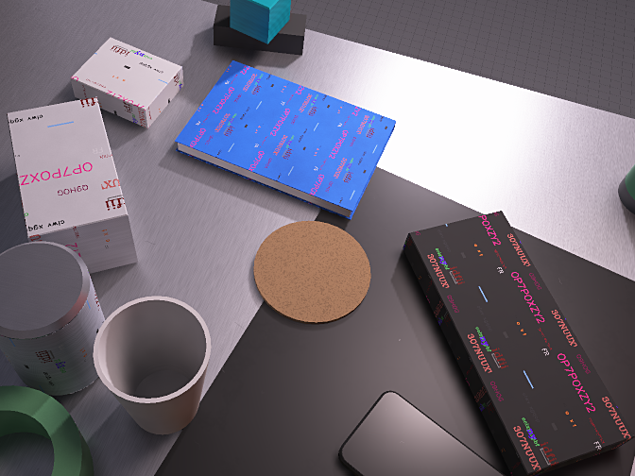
Query: How far is the box located at (71, 182) away from the coaster located at (312, 272) in mm? Digits only.
Result: 213
Query: How far is point (185, 392) away from point (539, 439) in mm? Digits only.
Result: 266
Query: How far is point (73, 187) away from point (516, 250) in mm? Digits only.
Result: 376
